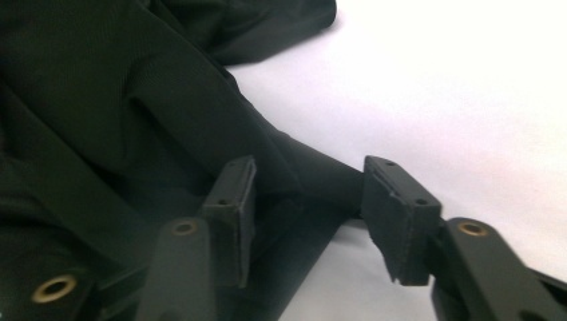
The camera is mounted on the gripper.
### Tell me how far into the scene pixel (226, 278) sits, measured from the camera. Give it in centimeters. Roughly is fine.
7

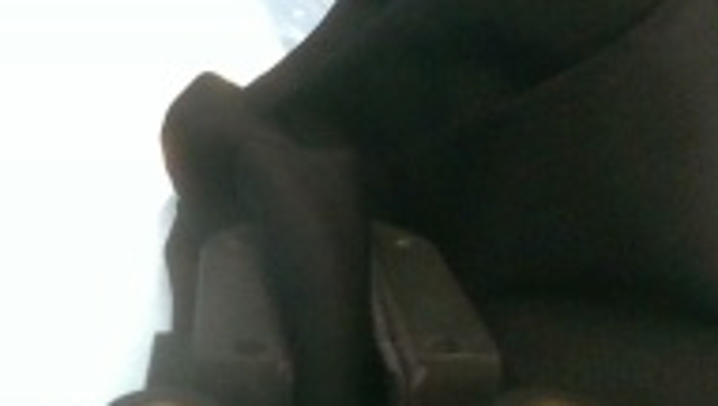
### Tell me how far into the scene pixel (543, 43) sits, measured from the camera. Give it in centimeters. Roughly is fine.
8

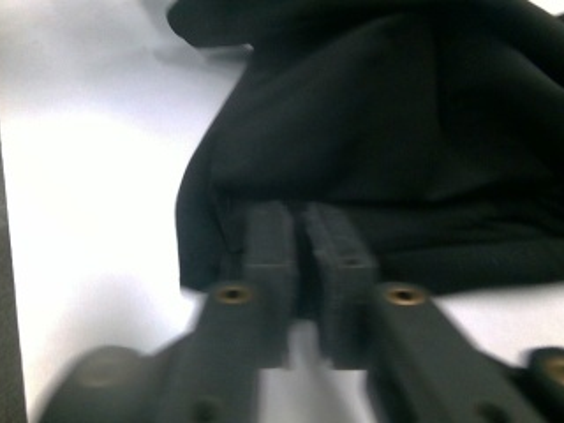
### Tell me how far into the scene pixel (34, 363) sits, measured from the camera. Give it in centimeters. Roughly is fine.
9

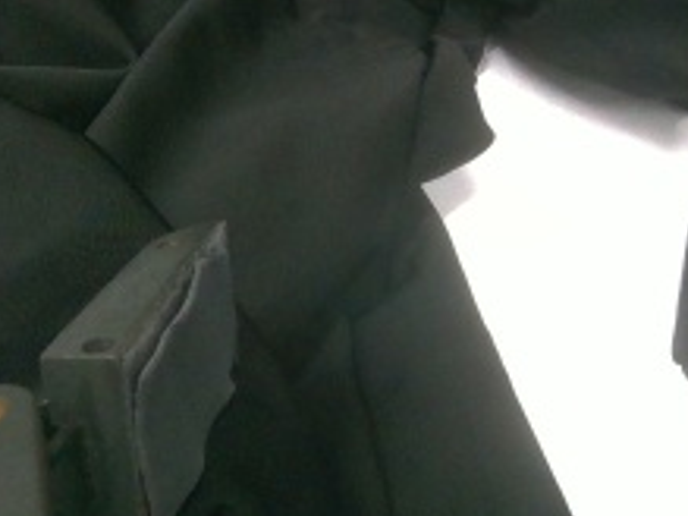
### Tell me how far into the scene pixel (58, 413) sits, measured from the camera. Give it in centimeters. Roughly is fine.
7

